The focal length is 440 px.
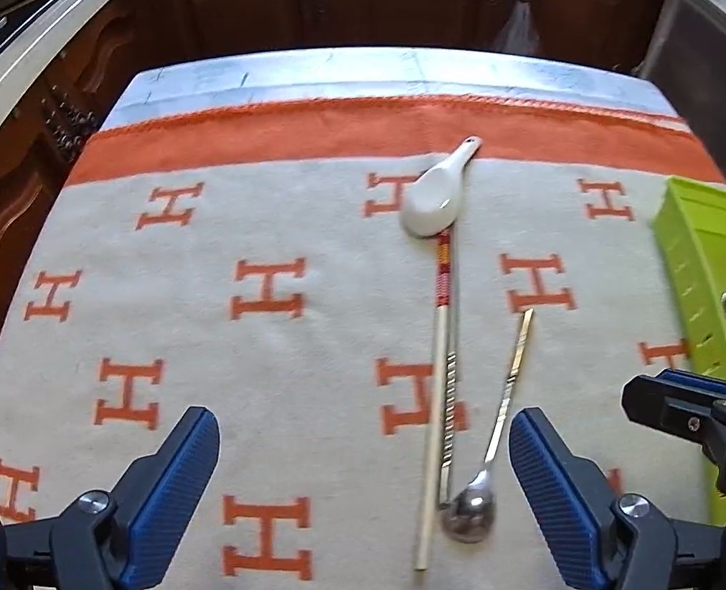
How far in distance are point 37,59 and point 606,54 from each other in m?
1.110

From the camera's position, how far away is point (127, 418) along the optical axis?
22.8cm

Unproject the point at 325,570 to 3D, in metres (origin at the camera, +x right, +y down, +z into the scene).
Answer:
(-0.018, 0.136, 0.187)

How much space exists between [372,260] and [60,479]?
245 millimetres

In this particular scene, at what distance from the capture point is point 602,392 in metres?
0.234

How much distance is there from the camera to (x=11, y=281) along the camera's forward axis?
369 mm

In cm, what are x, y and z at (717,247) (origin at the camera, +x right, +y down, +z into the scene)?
(30.7, -4.2, 29.1)

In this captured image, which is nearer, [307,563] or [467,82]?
[307,563]

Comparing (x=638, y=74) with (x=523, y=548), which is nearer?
(x=523, y=548)

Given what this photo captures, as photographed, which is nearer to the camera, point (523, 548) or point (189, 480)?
point (189, 480)

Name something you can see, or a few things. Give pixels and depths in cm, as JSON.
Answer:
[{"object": "white ceramic spoon", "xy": [437, 197], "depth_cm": 29.3}, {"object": "wooden chopstick", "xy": [435, 408], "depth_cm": 23.1}, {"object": "gold handle", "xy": [487, 459], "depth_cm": 21.7}]

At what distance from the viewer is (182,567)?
7.27 inches

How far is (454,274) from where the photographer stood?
277mm

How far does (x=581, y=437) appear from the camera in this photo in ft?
0.722

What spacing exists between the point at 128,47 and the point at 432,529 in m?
0.826

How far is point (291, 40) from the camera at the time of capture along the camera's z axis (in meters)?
0.785

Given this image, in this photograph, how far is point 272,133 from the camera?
0.355m

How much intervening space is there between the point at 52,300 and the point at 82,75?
16.70 inches
